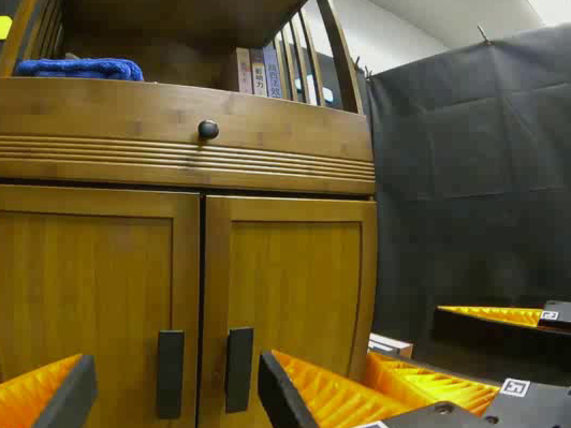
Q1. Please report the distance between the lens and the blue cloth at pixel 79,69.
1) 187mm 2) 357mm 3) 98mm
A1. 2)

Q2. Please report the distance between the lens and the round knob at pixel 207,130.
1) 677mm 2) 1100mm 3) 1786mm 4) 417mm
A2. 4)

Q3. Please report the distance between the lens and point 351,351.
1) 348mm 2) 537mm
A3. 2)

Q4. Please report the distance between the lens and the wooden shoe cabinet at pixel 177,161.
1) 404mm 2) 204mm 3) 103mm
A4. 1)

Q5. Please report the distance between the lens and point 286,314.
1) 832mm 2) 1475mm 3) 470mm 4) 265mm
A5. 3)

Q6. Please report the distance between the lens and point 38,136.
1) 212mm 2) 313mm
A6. 2)

